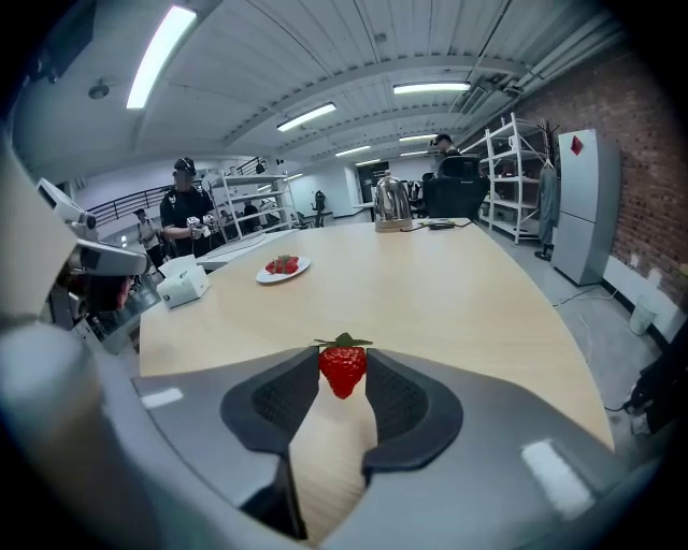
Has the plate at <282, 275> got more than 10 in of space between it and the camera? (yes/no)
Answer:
Yes.
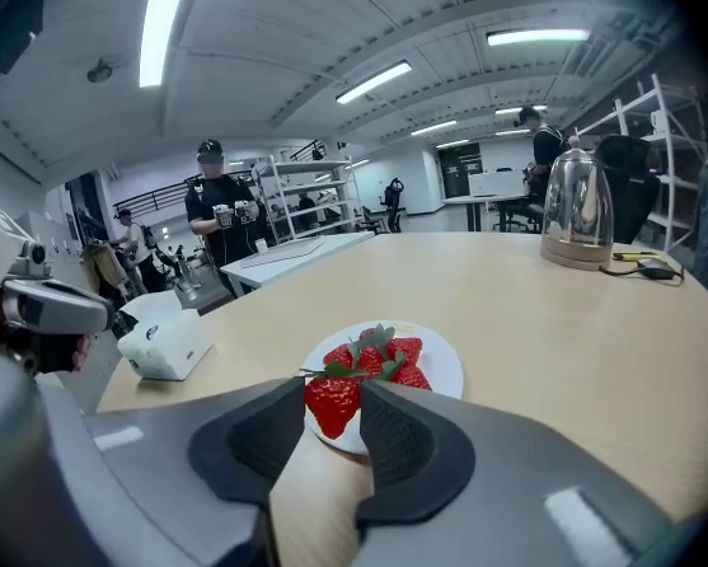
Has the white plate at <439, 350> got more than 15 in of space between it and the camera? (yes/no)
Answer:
No.
